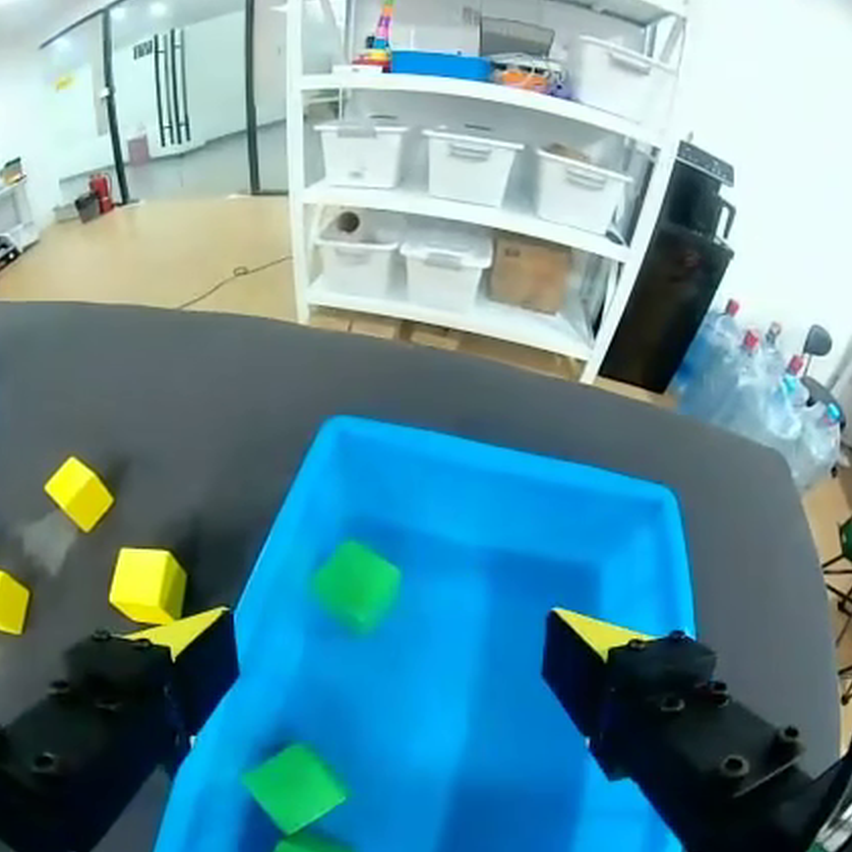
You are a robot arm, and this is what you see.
From the viewpoint of someone looking back toward the camera, is the yellow cube at (78, 491) right of the green cube at (358, 582)?
=> yes
Sliding the yellow cube at (78, 491) straight sideways out of the frame, which way is the shorter trip, left or right?
=> left
